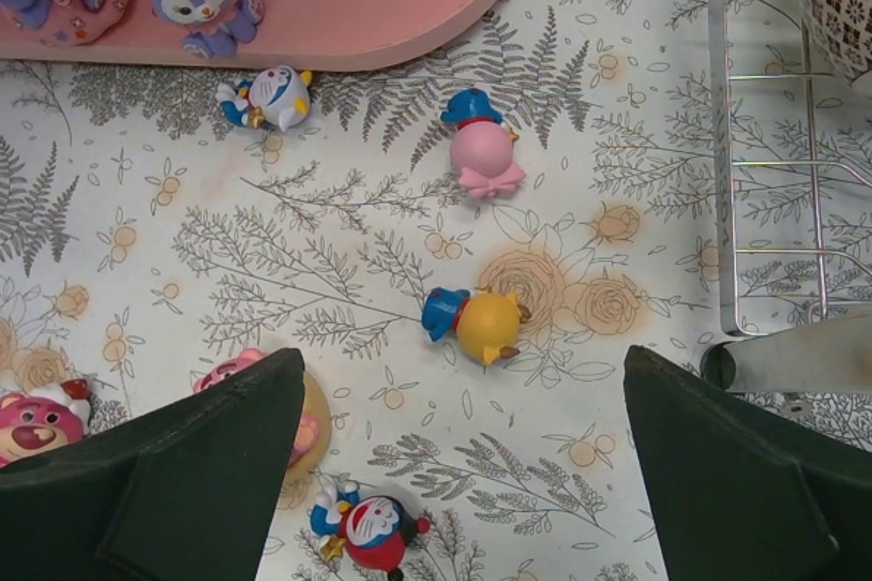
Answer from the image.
Which is nearer the right edge of the frame, the blue hat at (470,104) or the red-and-white hat at (73,394)?
Options: the blue hat | the red-and-white hat
the blue hat
Going left to right through the image, is the red-and-white hat at (73,394) the first of the glossy pink plastic bear figurine at (483,145) and the red-and-white hat at (73,394) you would count?
Options: no | yes
yes
To drag the floral-print table cover at (173,240) toward the centre of the photo, which way should it be pulled, left or right?
Options: right | left
right
